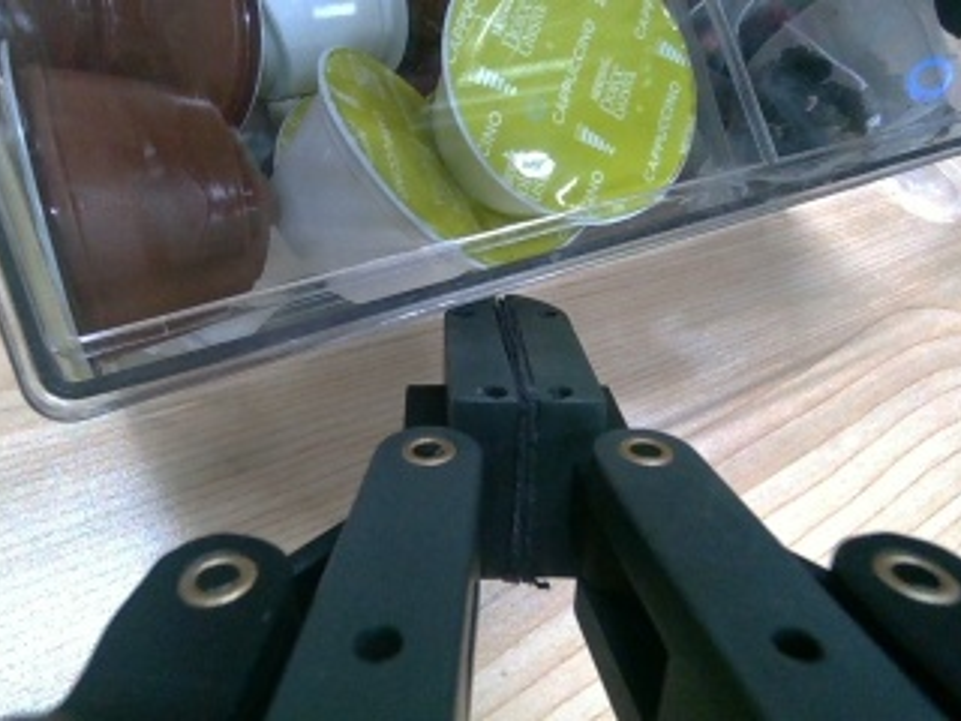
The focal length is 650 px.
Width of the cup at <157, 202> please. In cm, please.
3.2 centimeters
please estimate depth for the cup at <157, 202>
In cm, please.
9.5 centimeters
